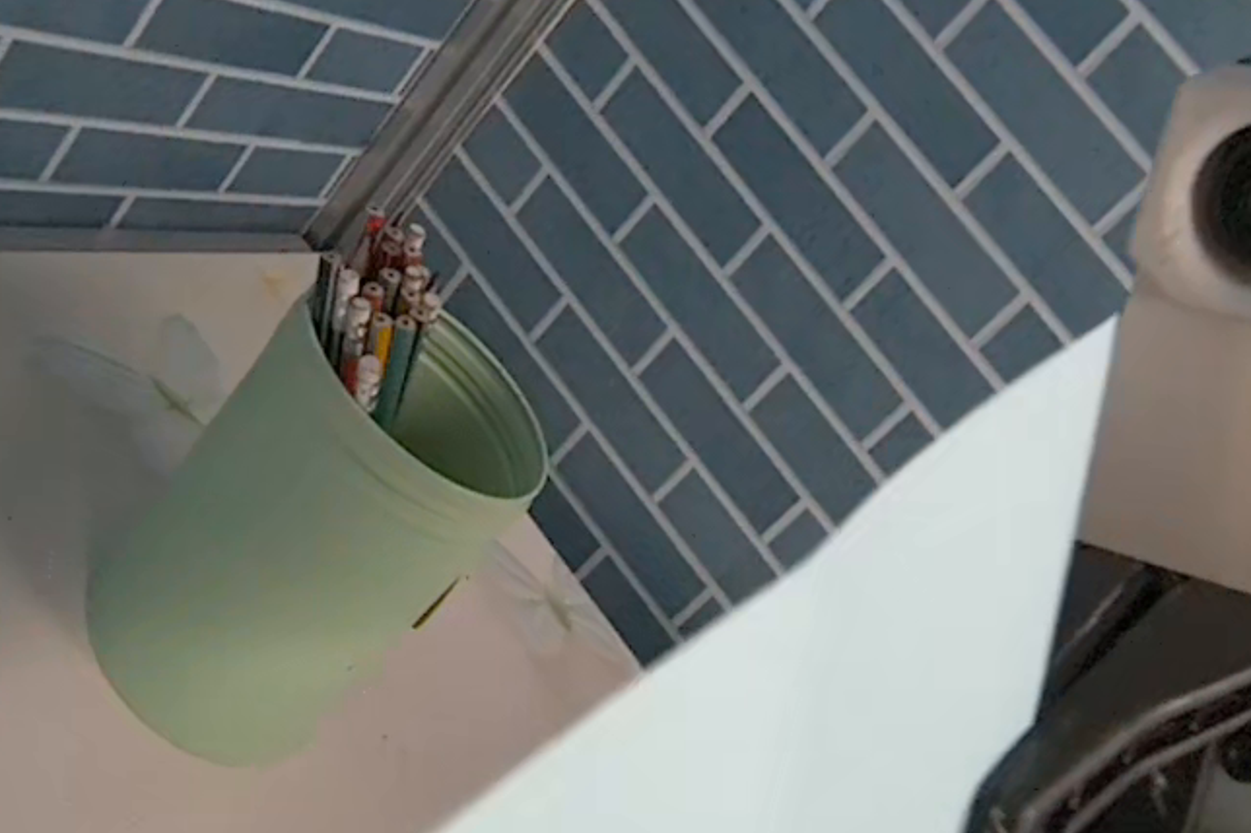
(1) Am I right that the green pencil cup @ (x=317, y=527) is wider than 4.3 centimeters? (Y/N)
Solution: Y.
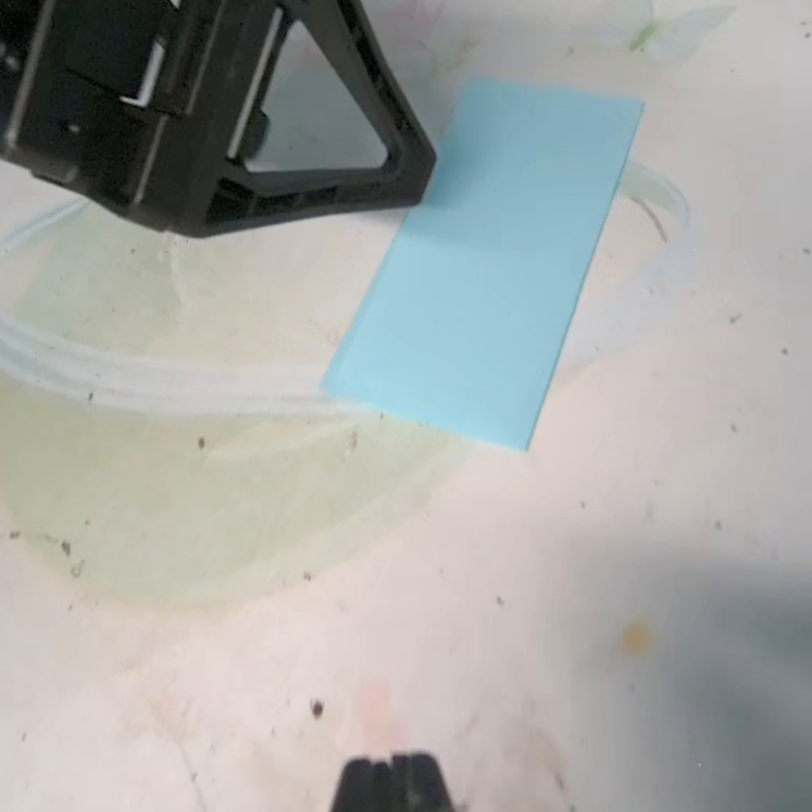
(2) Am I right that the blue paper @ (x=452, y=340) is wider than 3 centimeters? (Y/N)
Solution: Y.
